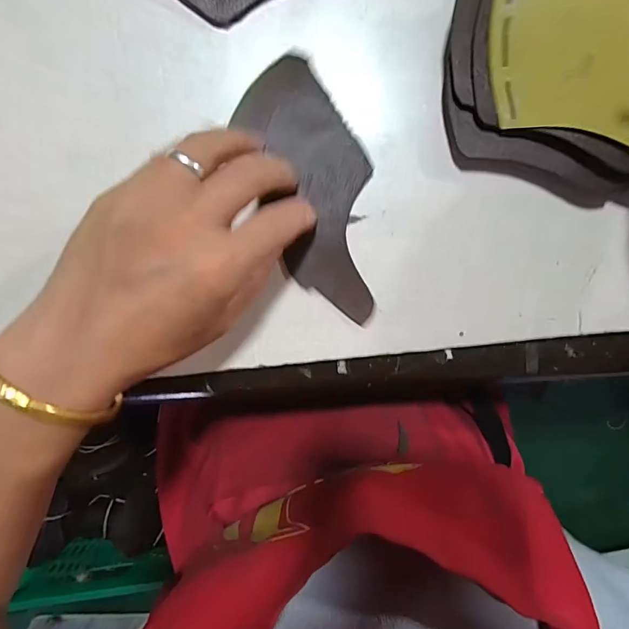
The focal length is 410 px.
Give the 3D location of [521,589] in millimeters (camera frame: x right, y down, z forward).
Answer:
(83, 111, 153)

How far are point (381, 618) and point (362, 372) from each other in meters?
0.14

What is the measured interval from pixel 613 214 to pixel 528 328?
0.09 meters

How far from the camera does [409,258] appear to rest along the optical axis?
259mm

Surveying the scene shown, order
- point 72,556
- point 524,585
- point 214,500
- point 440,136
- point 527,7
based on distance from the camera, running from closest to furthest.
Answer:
point 524,585 < point 527,7 < point 440,136 < point 214,500 < point 72,556

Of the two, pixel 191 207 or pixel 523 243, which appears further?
pixel 523 243

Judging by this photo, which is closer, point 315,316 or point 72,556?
point 315,316

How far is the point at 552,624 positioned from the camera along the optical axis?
0.476 ft

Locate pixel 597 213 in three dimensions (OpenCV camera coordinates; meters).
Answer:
(0.179, -0.064, 0.250)

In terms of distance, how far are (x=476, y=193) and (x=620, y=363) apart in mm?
153

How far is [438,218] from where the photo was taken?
25.6cm

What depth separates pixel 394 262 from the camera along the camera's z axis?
0.26 metres

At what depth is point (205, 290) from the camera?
0.628ft

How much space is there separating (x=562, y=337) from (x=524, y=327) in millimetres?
29

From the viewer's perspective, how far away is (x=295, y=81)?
246mm

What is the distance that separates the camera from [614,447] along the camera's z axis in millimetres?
1009

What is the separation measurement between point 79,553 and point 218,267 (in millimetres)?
1027

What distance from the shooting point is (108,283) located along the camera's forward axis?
0.19m

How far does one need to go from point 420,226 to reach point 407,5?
124 millimetres

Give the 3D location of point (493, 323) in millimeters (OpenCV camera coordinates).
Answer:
(117, 6, 260)

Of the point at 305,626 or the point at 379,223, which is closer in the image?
the point at 305,626

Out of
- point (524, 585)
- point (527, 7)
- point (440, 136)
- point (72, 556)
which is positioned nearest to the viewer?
point (524, 585)

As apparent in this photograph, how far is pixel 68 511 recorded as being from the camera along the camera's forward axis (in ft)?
3.01
